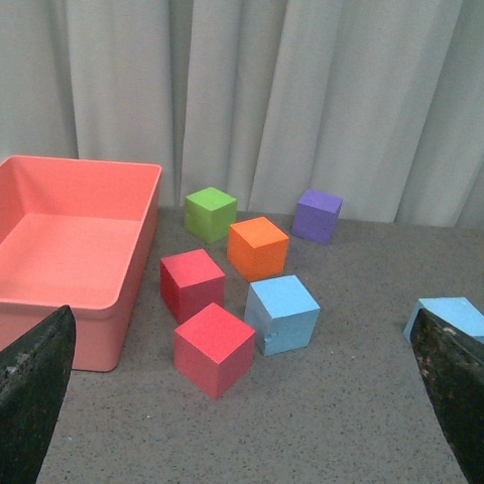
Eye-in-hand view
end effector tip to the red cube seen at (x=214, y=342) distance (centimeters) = 29.4
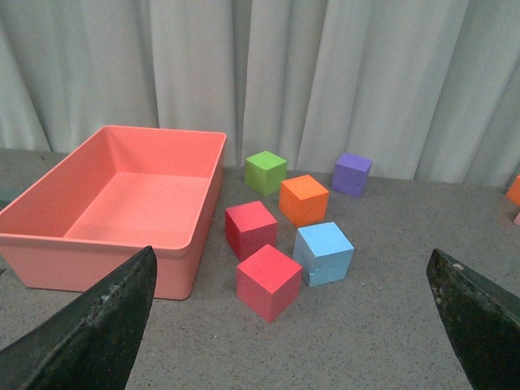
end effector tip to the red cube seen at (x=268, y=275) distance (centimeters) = 29.4
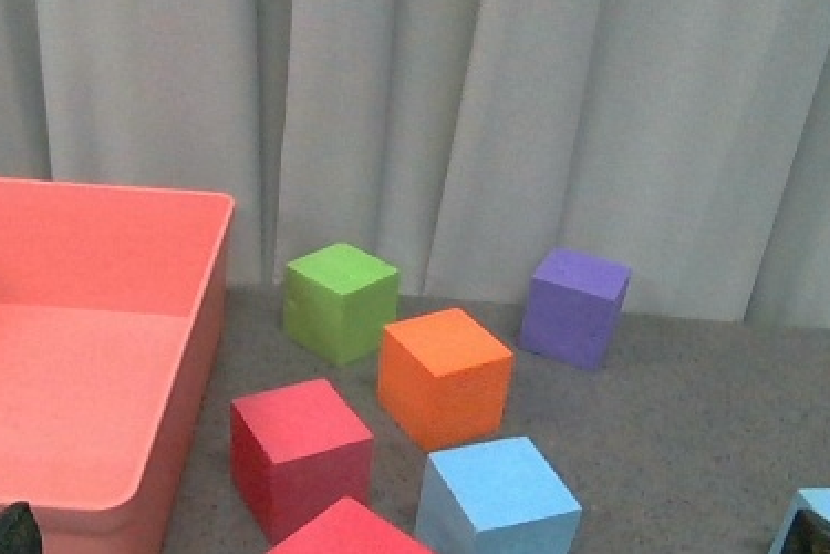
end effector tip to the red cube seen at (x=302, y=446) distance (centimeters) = 36.3
